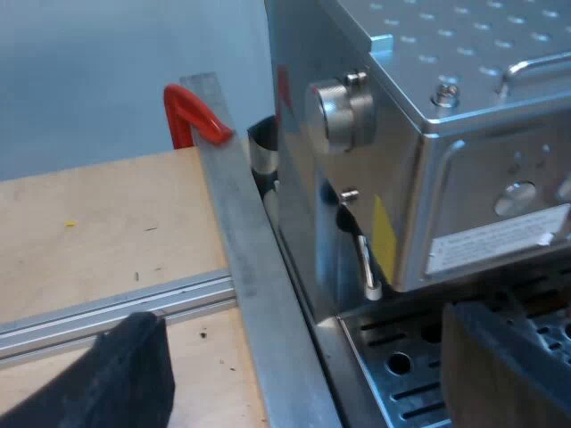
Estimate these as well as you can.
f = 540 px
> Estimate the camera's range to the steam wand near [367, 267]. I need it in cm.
41.3 centimeters.
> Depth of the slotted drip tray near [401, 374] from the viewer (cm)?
41.5 centimeters.
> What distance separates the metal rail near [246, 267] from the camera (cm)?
50.0 centimeters.
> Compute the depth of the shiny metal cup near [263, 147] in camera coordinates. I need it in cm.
57.4 centimeters.
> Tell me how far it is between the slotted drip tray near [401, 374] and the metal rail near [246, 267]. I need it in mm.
170 millimeters.
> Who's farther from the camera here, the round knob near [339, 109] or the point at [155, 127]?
The point at [155, 127].
